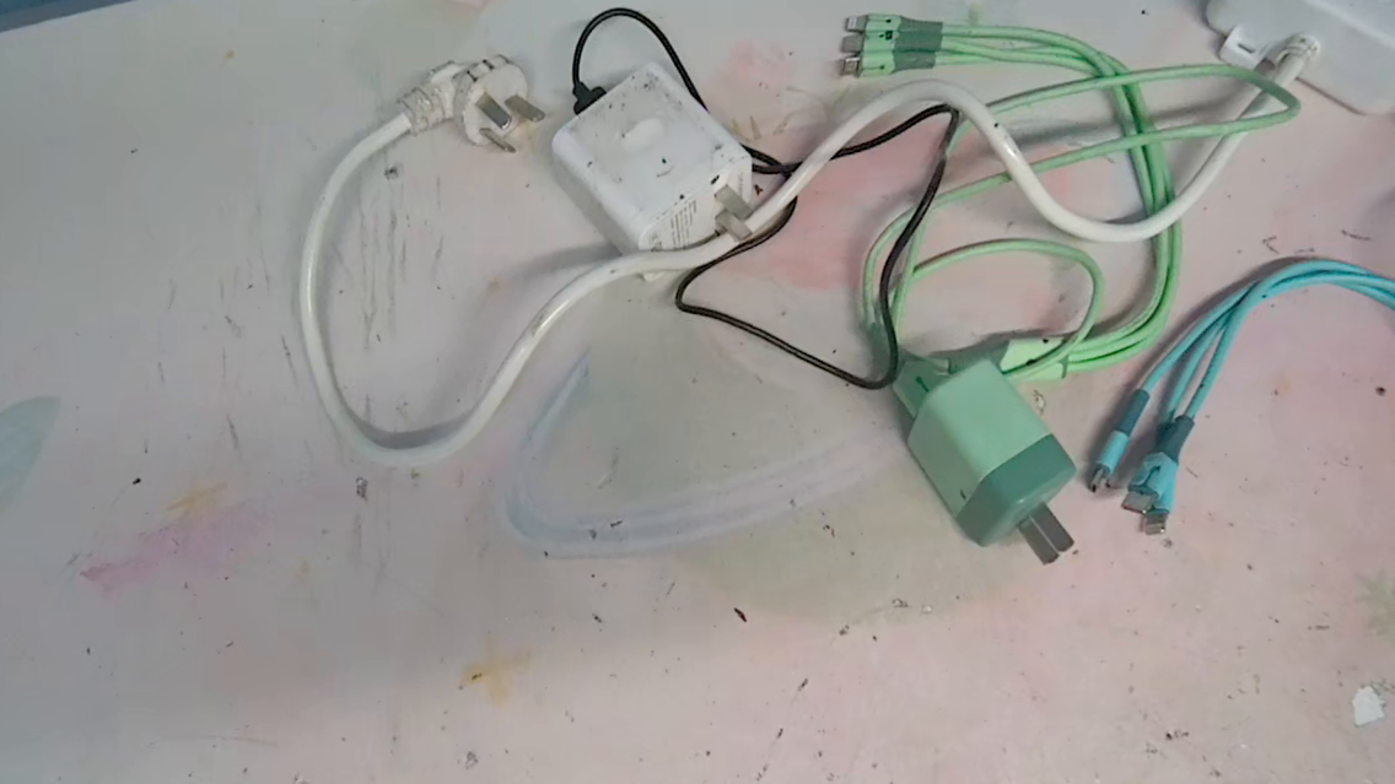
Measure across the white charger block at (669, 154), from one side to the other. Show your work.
Physical span ≈ 5.4 cm
Edge pixels: (601, 210), (713, 120)
Span in the image = sqrt((713 - 601)^2 + (210 - 120)^2) = 144 px
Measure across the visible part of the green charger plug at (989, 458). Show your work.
Physical span ≈ 8.0 cm
Edge pixels: (915, 356), (1057, 552)
Span in the image = sqrt((1057 - 915)^2 + (552 - 356)^2) = 242 px
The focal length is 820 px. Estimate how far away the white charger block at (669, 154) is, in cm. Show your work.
Depth = focal length * physical span / span in the image = 820 * 5.4 / 144 = 30.8 cm
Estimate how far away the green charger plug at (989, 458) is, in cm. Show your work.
Depth = focal length * physical span / span in the image = 820 * 8.0 / 242 = 27.1 cm
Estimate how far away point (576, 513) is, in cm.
30.5
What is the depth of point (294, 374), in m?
0.332
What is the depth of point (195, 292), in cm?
34.8
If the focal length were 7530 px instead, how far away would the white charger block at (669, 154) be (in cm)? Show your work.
Depth = focal length * physical span / span in the image = 7530 * 5.4 / 144 = 282.4 cm
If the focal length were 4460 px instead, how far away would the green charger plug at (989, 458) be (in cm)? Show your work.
Depth = focal length * physical span / span in the image = 4460 * 8.0 / 242 = 147.4 cm
